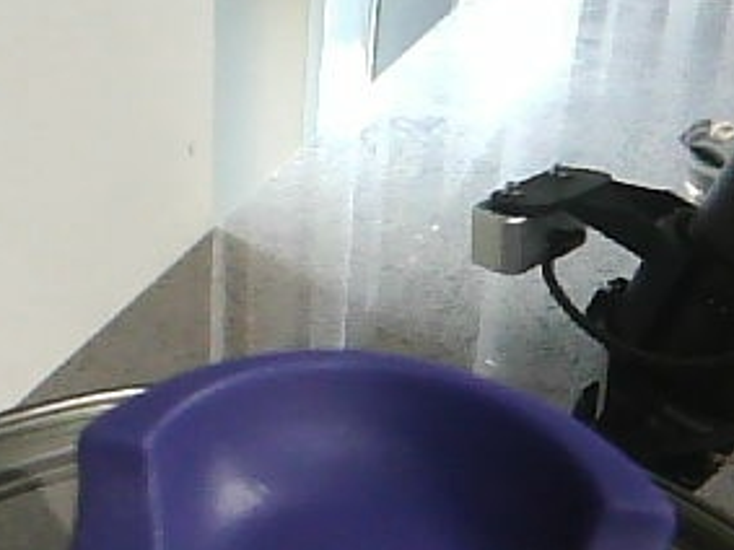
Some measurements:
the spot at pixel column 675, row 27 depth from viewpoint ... 136 cm
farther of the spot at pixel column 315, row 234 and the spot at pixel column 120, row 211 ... the spot at pixel column 315, row 234
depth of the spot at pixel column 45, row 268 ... 63 cm
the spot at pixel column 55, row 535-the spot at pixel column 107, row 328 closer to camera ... the spot at pixel column 55, row 535
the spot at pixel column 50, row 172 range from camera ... 61 cm
